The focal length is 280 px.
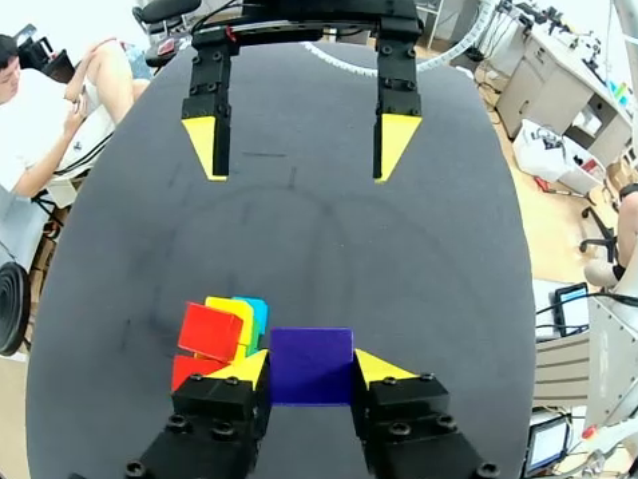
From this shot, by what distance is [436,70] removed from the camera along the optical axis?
495 mm

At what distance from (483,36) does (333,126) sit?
7.919ft

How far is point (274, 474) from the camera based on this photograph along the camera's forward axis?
0.667 ft

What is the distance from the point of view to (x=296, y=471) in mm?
206

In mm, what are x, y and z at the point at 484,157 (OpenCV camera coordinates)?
(272, -136, 390)

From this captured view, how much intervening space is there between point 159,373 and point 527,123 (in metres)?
2.092

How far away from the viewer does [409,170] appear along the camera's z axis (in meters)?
0.364

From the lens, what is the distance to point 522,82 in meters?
1.293

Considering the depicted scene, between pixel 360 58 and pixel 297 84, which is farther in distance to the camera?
pixel 360 58

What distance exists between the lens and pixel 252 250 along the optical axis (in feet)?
0.996

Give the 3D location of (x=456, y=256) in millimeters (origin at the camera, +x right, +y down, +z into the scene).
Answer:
(168, 19, 314)

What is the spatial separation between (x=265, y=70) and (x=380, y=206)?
13.73 inches

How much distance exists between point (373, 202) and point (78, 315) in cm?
40.7

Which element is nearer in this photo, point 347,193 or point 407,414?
point 407,414

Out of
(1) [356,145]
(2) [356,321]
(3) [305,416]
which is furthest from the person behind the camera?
(1) [356,145]

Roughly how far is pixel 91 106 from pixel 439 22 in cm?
279.0

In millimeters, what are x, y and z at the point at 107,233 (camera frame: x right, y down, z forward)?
(-282, -10, 301)

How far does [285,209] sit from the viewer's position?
328mm

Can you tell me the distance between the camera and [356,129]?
0.391 m

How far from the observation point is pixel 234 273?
0.957 ft

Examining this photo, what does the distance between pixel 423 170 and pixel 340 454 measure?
0.361 meters

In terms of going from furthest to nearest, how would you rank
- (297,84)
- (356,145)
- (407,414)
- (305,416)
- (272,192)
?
(297,84) → (356,145) → (272,192) → (305,416) → (407,414)

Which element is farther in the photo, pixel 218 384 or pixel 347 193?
pixel 347 193
